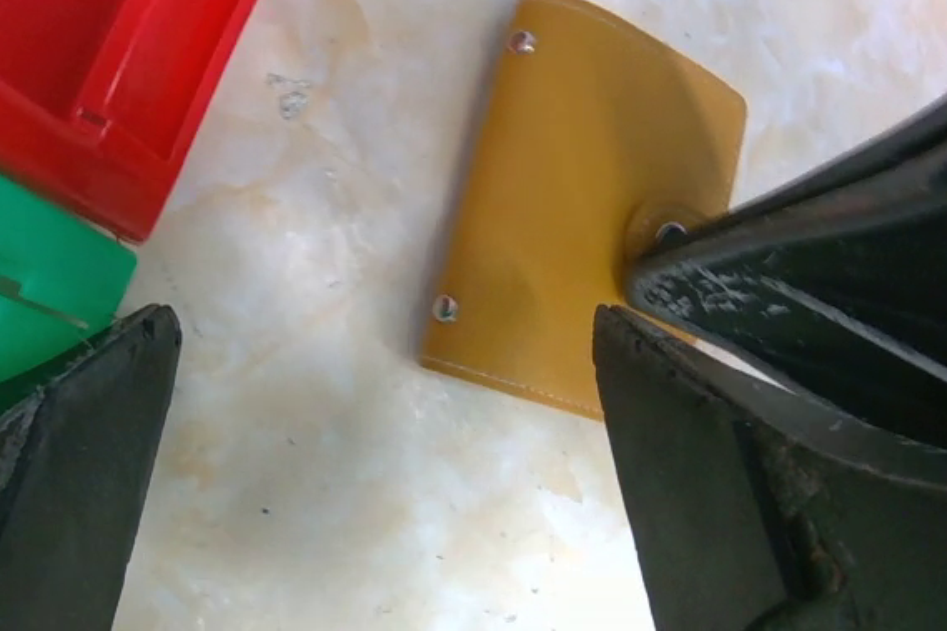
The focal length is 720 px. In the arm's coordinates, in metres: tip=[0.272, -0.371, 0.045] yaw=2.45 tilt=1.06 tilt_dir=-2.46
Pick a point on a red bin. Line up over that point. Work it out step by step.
Red bin: pixel (24, 5)
Going straight down, the gripper lands at: (338, 328)
Gap right in the image: about -0.075 m
Gap up in the image: about 0.069 m
Image right, in the arm's axes = (cos(yaw), sin(yaw)) = (cos(2.45), sin(2.45)) = (-0.770, 0.638)
Image up, in the arm's axes = (-sin(yaw), cos(yaw)) = (-0.638, -0.770)
Move = gap right * image right + gap up * image up = -0.075 * (-0.770, 0.638) + 0.069 * (-0.638, -0.770) = (0.014, -0.101) m
Target = tip + move = (0.272, -0.371) + (0.014, -0.101) = (0.286, -0.472) m
Length of the move = sqrt(0.014^2 + (-0.101)^2) = 0.102 m
Already lined up (within 0.02 m)? 0.102 >= 0.02, so no
